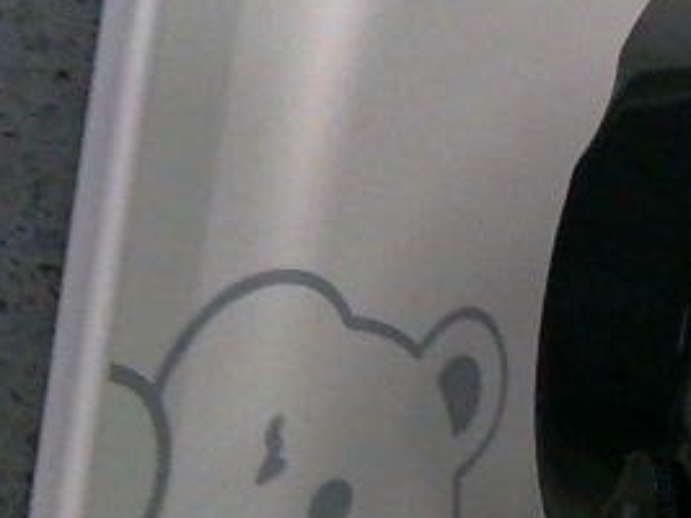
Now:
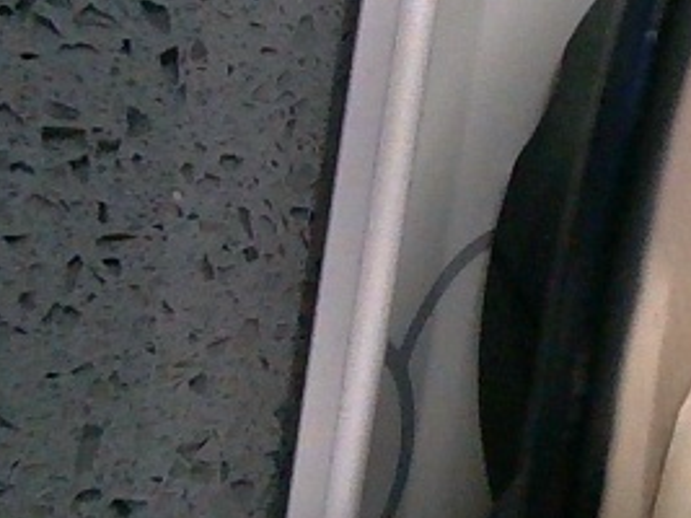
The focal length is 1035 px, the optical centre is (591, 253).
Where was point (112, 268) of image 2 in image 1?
out of view
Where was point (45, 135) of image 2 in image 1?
out of view
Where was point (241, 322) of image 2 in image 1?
out of view
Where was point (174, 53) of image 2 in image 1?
out of view
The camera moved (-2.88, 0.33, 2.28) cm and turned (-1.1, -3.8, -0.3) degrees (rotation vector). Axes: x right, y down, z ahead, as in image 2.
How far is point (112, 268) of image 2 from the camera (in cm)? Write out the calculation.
In image 1: out of view, so can't triangulate
Depth by eye ≈ 9.4 cm
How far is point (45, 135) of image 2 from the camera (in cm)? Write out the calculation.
In image 1: out of view, so can't triangulate
Depth by eye ≈ 8.8 cm
